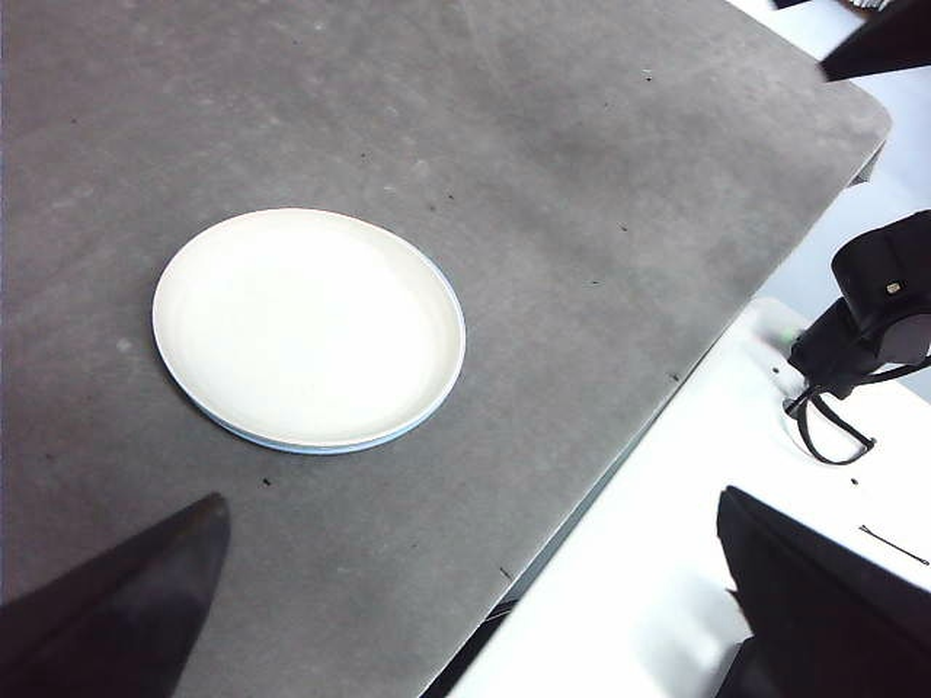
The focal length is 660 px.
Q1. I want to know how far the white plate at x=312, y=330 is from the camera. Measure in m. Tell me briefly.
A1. Somewhere near 0.475 meters.

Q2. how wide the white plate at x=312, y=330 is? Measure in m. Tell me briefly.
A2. Somewhere near 0.211 meters.

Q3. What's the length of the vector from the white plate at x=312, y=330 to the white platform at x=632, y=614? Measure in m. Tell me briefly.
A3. 0.287 meters or so.

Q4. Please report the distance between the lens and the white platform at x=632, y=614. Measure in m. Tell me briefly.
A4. Approximately 0.417 meters.

